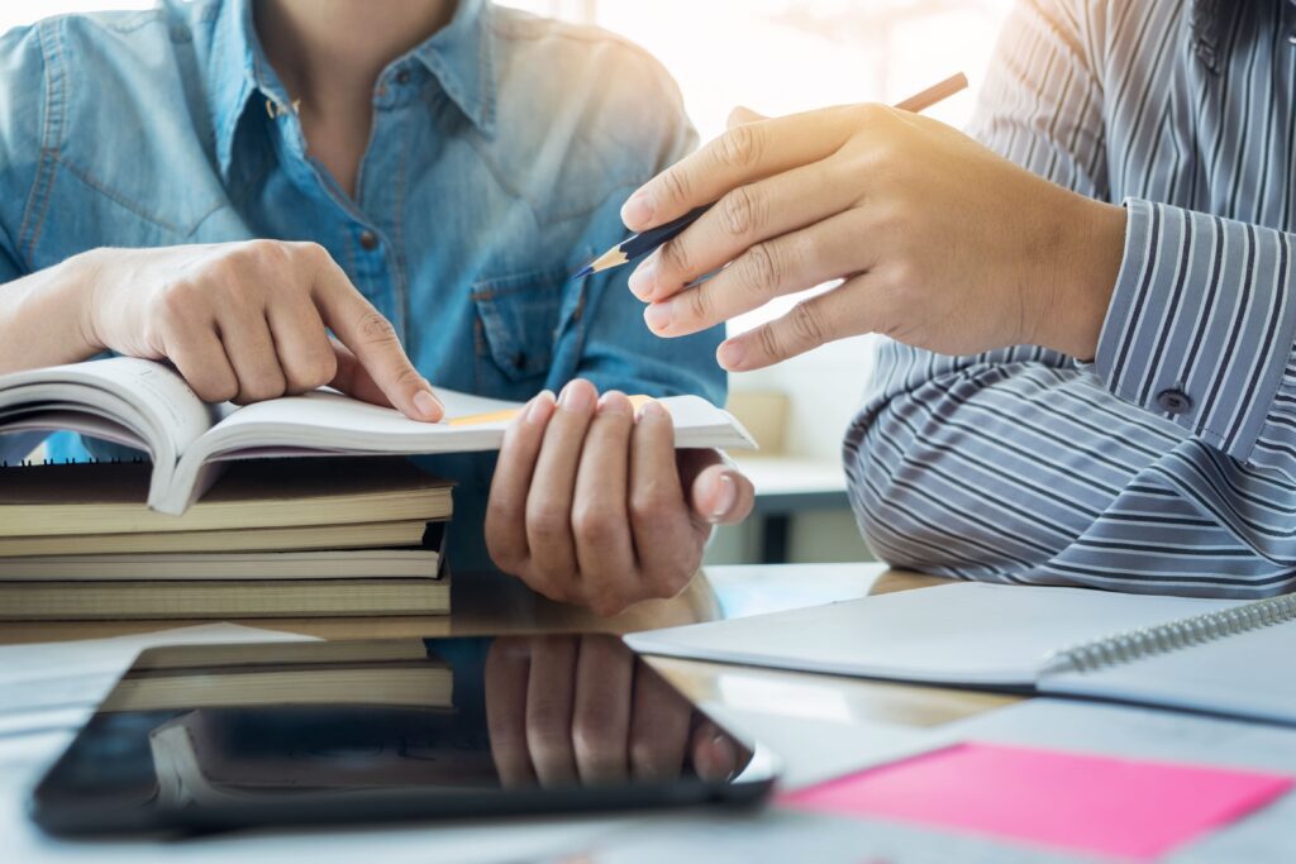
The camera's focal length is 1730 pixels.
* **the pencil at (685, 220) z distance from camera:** 62.8 cm
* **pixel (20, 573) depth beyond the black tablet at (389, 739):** 14.8 cm
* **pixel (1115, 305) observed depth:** 64.9 cm
